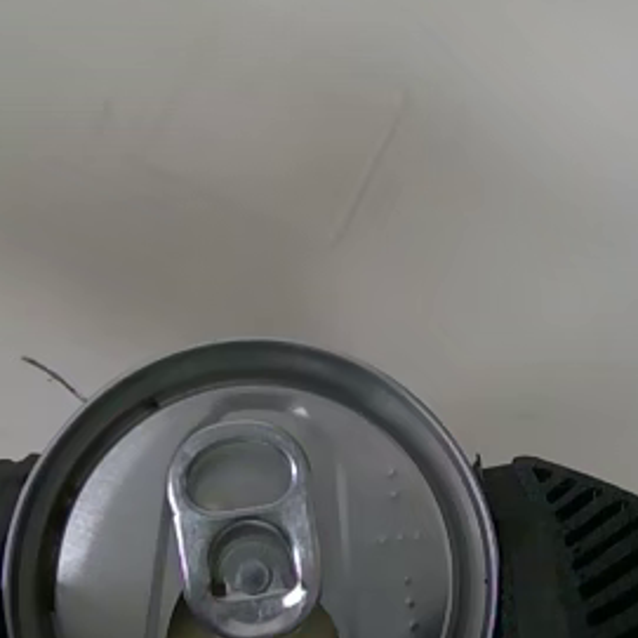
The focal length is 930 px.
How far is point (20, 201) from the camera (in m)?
0.264
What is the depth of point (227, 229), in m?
0.265
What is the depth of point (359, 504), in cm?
9.9
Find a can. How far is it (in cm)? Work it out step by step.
Pixel: (253, 545)
Opposite edges: (5, 589), (495, 589)
Span in pixels = 495 − 5 = 490 px
Physical span ≈ 5.1 cm
Depth = focal length × physical span / span in pixels = 930 × 5.1 / 490 = 9.7 cm
